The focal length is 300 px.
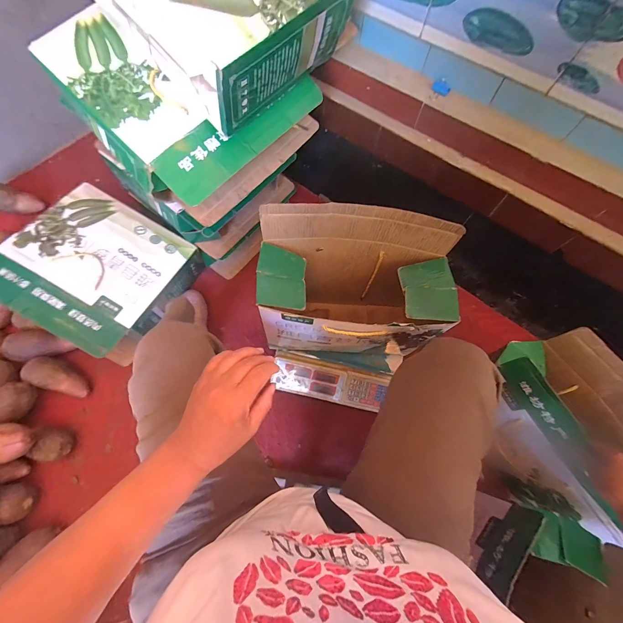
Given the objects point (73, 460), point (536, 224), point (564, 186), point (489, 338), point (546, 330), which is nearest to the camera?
point (564, 186)

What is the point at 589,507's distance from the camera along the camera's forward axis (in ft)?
1.688

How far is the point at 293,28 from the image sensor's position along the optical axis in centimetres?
39.6

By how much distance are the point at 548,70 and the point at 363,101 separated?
317 mm

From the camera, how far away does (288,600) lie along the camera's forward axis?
19.5 centimetres

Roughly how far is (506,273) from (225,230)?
2.479 ft

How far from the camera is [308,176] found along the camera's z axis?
37.13 inches

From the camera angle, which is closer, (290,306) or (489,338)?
(290,306)

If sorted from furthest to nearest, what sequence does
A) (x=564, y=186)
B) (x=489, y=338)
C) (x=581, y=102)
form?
(x=489, y=338), (x=564, y=186), (x=581, y=102)

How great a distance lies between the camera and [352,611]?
8.17 inches

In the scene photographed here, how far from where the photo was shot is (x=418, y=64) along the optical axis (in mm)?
559

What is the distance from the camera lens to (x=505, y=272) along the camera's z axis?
2.507 ft

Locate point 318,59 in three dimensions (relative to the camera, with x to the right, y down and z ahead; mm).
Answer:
(12, -424, 500)

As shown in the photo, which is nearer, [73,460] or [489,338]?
[73,460]

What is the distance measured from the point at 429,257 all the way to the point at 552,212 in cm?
25.6

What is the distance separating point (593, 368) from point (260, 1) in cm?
78.3

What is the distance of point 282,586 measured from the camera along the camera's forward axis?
0.204 metres

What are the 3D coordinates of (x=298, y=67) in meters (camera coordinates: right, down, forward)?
(-0.021, -0.387, 0.472)

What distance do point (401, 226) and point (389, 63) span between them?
33.3 cm

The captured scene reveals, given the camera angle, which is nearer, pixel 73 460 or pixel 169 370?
pixel 169 370

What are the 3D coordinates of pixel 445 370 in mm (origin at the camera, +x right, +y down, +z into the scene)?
(185, 82, 411)

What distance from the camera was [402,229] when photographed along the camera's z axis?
0.515 meters

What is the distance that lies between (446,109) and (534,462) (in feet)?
2.323
